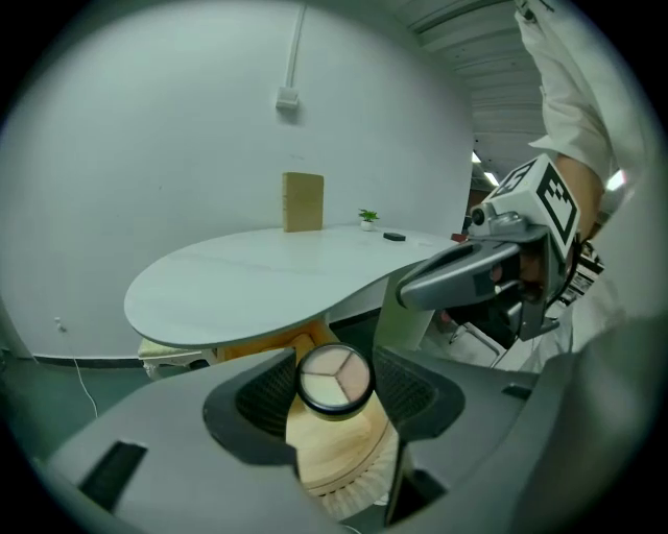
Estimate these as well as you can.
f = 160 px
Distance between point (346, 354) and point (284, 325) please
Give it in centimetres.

The distance is about 9.7 centimetres.

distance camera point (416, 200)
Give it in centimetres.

103.7 centimetres.

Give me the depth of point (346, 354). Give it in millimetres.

Maybe 96 millimetres.

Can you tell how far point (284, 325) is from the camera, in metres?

Close to 0.168 metres.

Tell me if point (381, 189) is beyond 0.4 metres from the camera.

Yes

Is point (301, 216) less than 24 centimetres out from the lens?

No

